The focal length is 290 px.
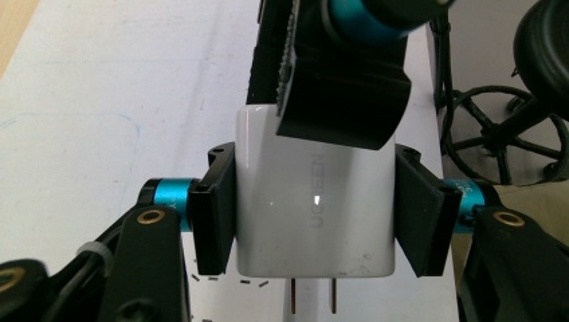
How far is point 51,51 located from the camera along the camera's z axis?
36.2 centimetres

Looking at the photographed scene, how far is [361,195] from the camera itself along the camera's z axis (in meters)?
0.080

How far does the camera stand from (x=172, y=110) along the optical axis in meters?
0.314

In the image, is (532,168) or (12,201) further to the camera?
(532,168)

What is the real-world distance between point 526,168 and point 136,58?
1054mm

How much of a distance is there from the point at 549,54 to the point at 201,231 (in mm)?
658

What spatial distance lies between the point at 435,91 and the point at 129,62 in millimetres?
341

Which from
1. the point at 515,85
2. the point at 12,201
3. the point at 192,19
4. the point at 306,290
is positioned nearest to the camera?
the point at 306,290

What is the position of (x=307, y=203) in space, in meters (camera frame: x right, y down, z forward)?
(0.006, 0.012, 0.080)

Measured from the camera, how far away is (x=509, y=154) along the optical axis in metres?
0.886

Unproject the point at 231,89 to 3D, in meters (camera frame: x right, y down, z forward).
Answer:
(-0.058, -0.078, 0.316)

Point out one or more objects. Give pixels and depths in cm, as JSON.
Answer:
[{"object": "white charger", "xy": [316, 201], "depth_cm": 8.0}]

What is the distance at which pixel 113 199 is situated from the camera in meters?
0.285

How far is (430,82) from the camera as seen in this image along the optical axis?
296 millimetres

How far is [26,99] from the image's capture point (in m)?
0.339

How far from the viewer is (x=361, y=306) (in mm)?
231

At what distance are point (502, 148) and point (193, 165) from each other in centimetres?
88.7

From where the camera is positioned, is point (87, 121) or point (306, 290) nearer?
point (306, 290)
